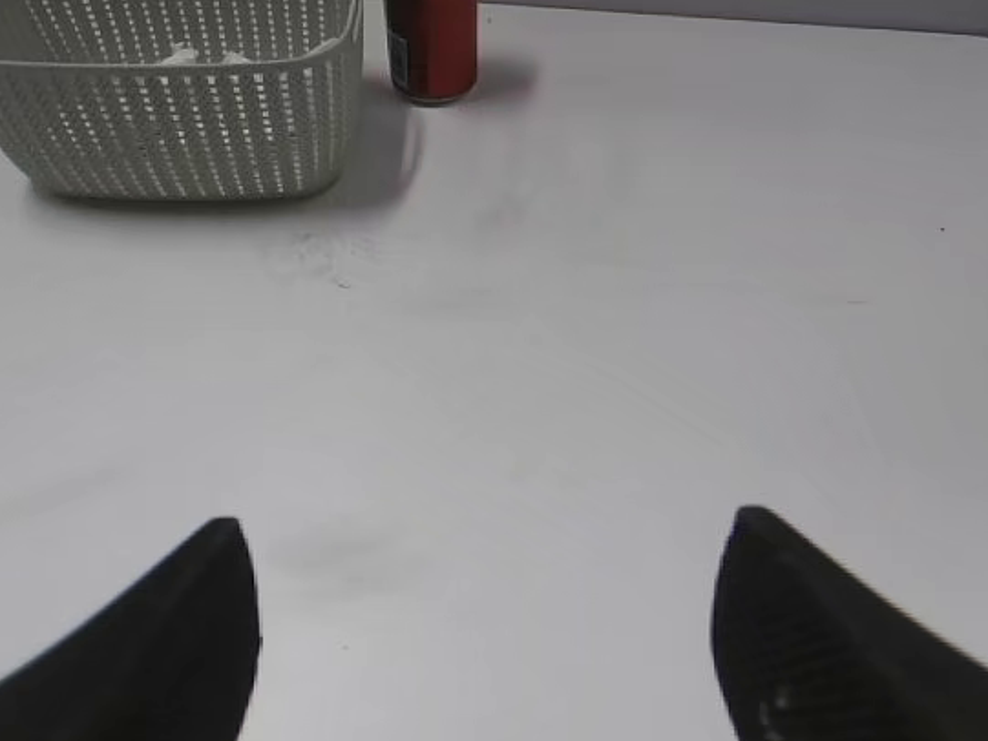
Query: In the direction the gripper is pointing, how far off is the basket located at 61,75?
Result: 34.4 centimeters
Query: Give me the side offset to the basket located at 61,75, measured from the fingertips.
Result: left 19.1 centimeters
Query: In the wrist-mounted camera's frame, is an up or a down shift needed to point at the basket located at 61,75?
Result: up
